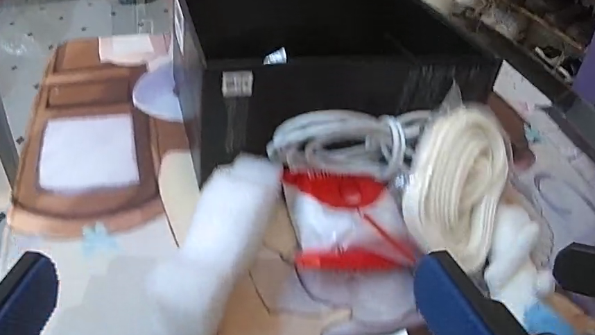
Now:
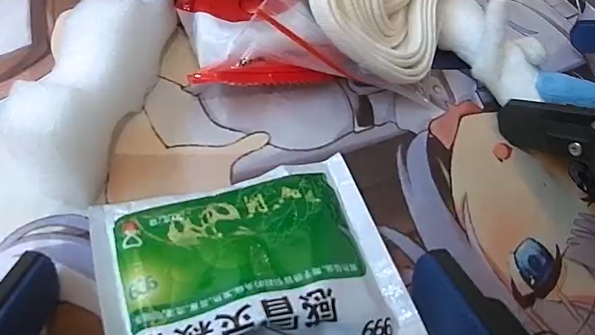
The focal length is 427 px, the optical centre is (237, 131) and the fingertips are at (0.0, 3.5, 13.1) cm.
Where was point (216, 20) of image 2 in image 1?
[320, 205]
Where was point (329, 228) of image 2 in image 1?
out of view
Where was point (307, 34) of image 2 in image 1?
[393, 230]
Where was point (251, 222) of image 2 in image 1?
out of view
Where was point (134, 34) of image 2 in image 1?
[258, 218]
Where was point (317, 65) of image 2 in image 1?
[397, 256]
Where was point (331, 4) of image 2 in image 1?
[420, 210]
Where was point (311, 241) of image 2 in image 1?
out of view
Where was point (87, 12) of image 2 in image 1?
[220, 191]
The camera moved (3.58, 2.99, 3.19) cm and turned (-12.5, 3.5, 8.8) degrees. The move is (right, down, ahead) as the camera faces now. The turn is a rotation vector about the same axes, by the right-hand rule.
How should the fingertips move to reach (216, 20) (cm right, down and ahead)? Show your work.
Same point in image 1: (320, 205)
Lens distortion: small
Without the rotation = (320, 205) rotated by (12.5, -3.5, -8.8) degrees = (296, 100)
Disparity in x = 296 − 216 = 80 px
Pixels from centre = 296 − 237 = 59 px
Depth = (focal length × move right − pixels from centre × move ahead) ÷ disparity = (427 × 3.58 − 59 × 3.19) ÷ 80 = (1528.66 − 188.21) ÷ 80 = 1340.45 ÷ 80 = 16.8 cm
Right of the camera ≈ -0.9 cm
Down from the camera ≈ -4.5 cm
From the fingertips = (right, down, depth) − fingertips = (-0.9, -4.5, 16.8) − (0.0, 3.5, 13.1) = (-0.9, -8.0, 3.7) cm
Between the fingers? no
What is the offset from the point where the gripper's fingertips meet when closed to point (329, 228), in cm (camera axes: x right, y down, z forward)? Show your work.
Same point in image 1: out of view, so can't triangulate
Depth ≈ 11.8 cm
Right of the camera = (x − centre x) × depth ÷ focal length = (329 − 237) × 11.8 ÷ 427 = 2.5 cm
Down from the camera = (y − centre y) × depth ÷ focal length = (228 − 131) × 11.8 ÷ 427 = 2.7 cm
From the fingertips = (right, down, depth) − fingertips = (2.5, 2.7, 11.8) − (0.0, 3.5, 13.1) = (2.5, -0.8, -1.3) cm
Between the fingers? maybe
